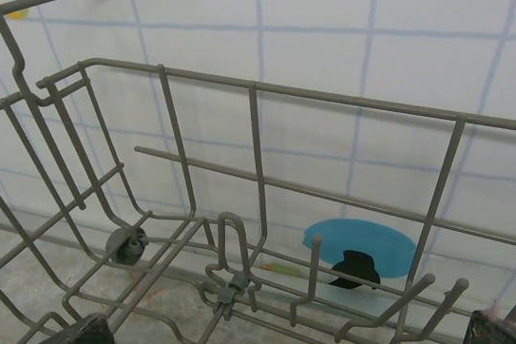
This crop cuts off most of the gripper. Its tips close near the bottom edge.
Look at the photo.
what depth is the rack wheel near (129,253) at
About 29.6 cm
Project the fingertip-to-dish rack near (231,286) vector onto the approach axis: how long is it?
About 13.0 cm
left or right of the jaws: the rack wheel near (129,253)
Left
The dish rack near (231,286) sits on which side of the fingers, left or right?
Left
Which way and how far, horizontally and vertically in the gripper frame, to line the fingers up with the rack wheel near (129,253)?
12.4 cm to the left / 9.7 cm down
